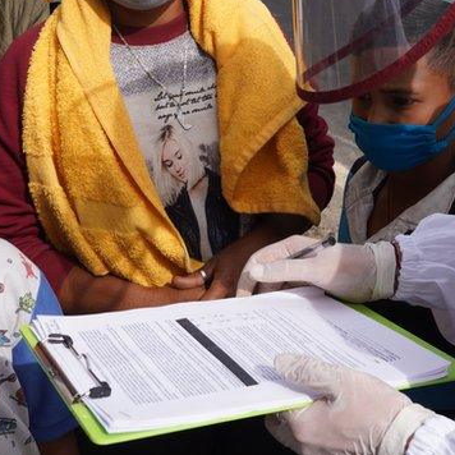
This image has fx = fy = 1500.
the paper document in hand at (220, 357) z-depth: 115.1cm
the clipboard at (146, 433) distance from lens: 103.2cm
the paper document in hand at (220, 357) longest visible dimension: 29.6cm
